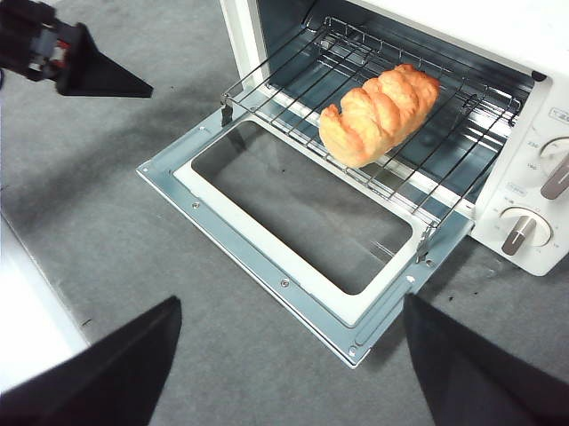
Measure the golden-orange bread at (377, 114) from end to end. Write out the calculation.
Real size ≈ 10.5 cm
Endpoints: (328, 149), (432, 77)
Apparent size = √((432 − 328)² + (149 − 77)²) = 126 px
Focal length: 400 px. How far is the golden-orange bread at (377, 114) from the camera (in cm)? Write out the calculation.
Distance from the camera = focal length × real size / apparent size = 400 × 10.5 / 126 = 33.3 cm
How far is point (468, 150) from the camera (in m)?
0.381
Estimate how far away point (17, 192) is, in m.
0.477
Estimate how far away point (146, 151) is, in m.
0.493
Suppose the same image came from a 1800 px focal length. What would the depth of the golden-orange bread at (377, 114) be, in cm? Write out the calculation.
Distance from the camera = focal length × real size / apparent size = 1800 × 10.5 / 126 = 150.0 cm
